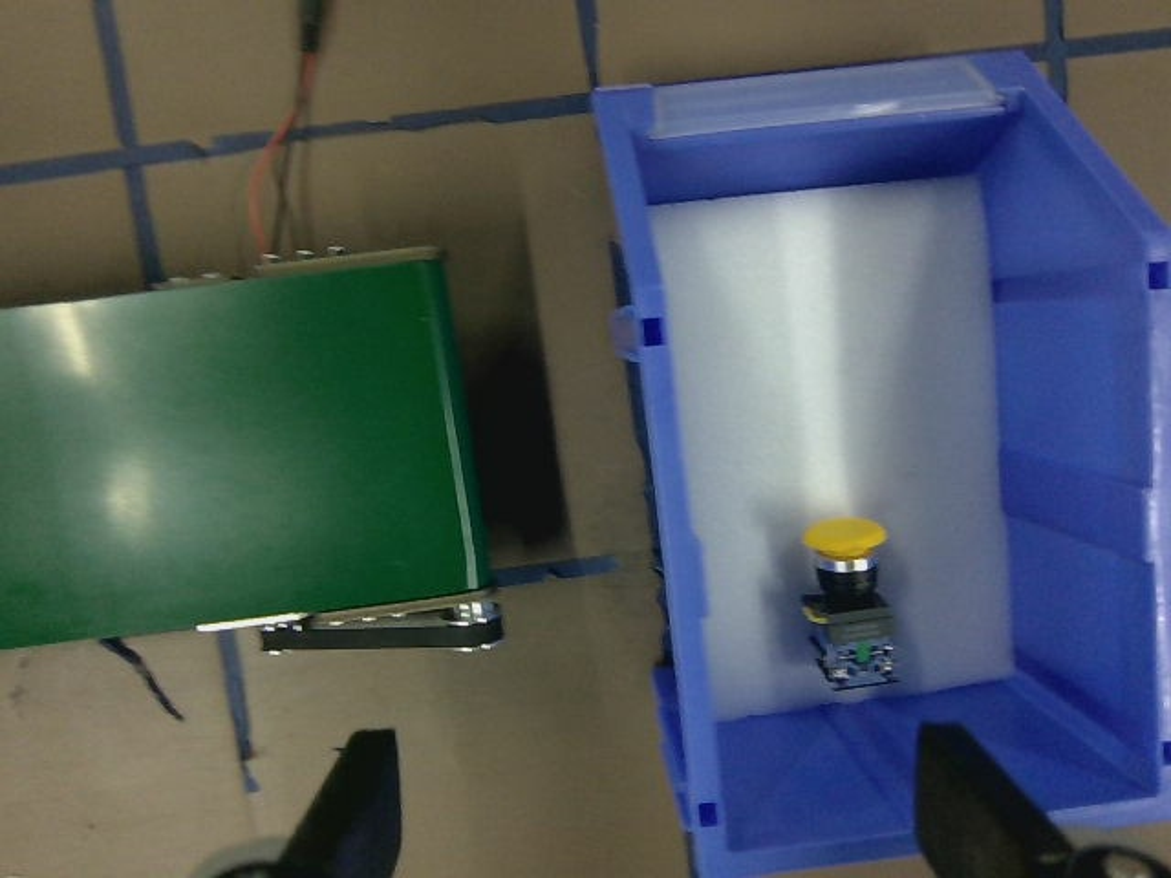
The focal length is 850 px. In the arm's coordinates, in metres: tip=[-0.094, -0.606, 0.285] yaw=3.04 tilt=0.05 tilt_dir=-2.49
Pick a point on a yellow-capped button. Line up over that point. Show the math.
Yellow-capped button: pixel (835, 538)
Going straight down, the gripper lands at: (591, 506)
Gap right in the picture ≈ 0.114 m
Gap up in the picture ≈ -0.011 m
Picture right, in the arm's axes = (cos(yaw), sin(yaw)) = (cos(3.04), sin(3.04)) = (-0.995, 0.101)
Picture up, in the arm's axes = (-sin(yaw), cos(yaw)) = (-0.101, -0.995)
Move = gap right × picture right + gap up × picture up = 0.114 × (-0.995, 0.101) + (-0.011) × (-0.101, -0.995) = (-0.112, 0.022) m
Target = tip + move = (-0.094, -0.606) + (-0.112, 0.022) = (-0.206, -0.584) m
Length of the move = √((-0.112)² + 0.022²) = 0.114 m
Lined up already (within 0.02 m)? 0.114 ≥ 0.02, so no
